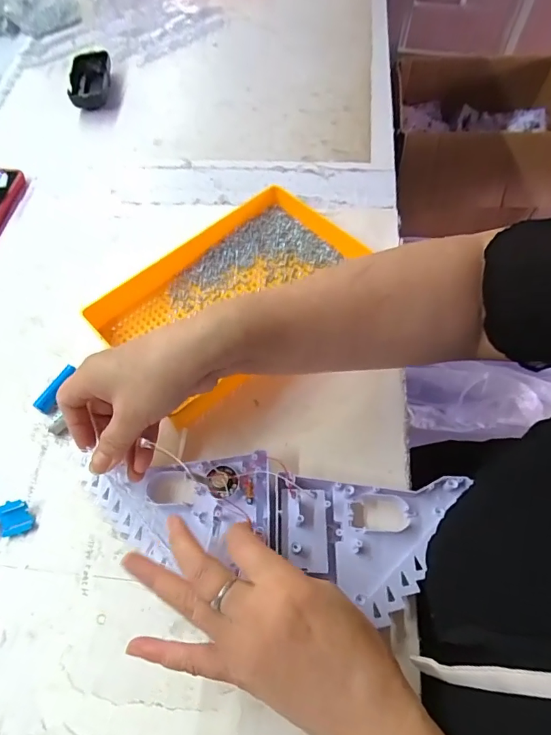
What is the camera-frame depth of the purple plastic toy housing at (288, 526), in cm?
33.1
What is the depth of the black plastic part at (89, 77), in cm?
62.6
